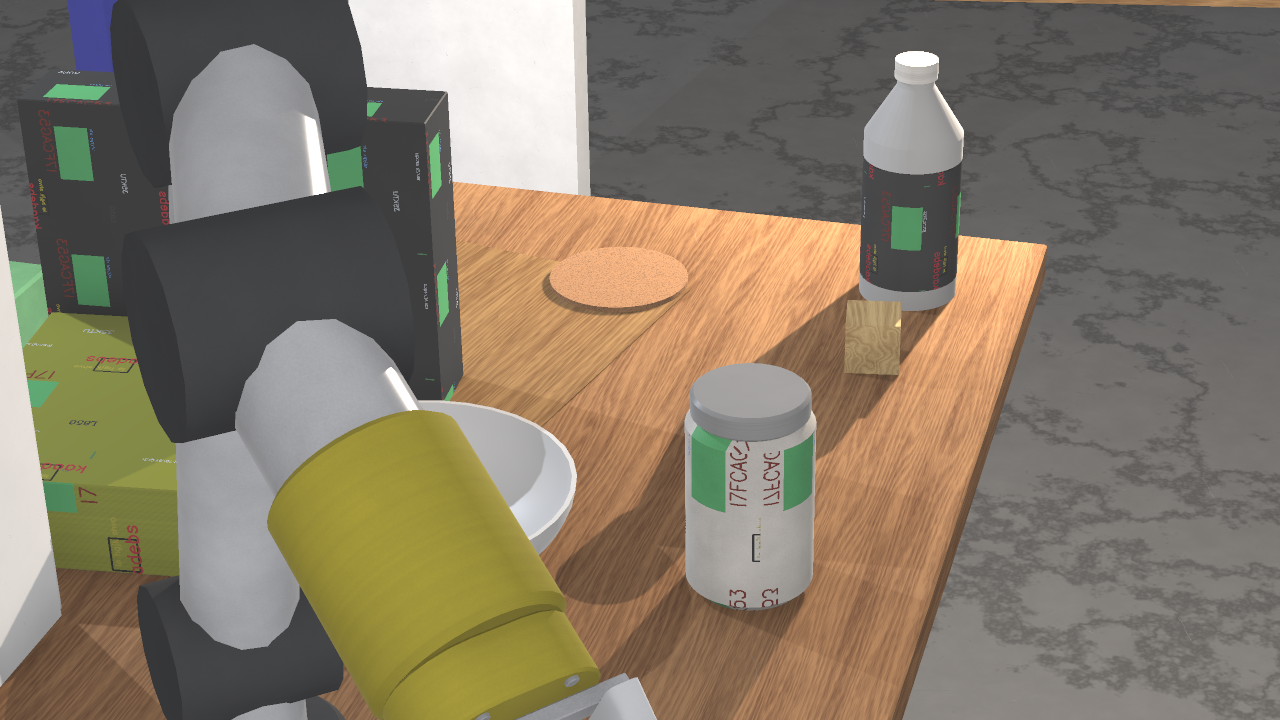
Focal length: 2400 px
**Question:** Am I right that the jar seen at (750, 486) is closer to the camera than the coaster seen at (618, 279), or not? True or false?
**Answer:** True.

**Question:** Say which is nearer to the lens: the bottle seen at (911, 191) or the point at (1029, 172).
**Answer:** The bottle seen at (911, 191).

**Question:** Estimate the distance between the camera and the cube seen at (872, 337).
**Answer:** 161 centimeters.

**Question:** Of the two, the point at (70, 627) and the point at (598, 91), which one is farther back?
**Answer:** The point at (598, 91).

